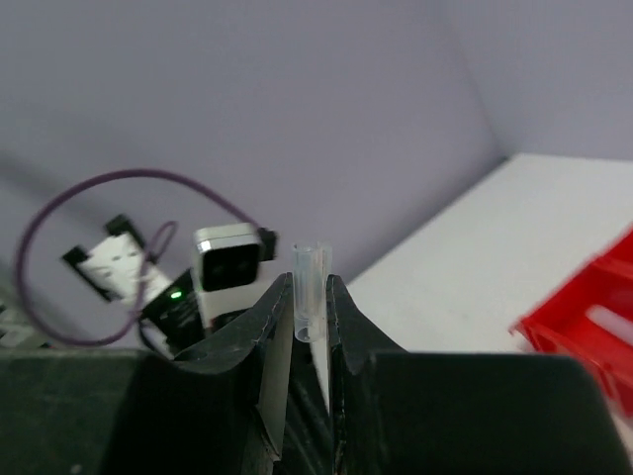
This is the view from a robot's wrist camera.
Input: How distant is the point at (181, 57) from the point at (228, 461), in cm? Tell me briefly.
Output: The estimated distance from the point at (181, 57) to the point at (228, 461) is 74.7 cm.
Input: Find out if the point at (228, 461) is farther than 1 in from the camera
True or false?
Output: True
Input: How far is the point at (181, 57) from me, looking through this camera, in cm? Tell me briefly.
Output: The camera is separated from the point at (181, 57) by 67.9 cm.
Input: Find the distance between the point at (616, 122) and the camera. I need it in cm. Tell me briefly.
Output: In this image, the depth of the point at (616, 122) is roughly 66.7 cm.
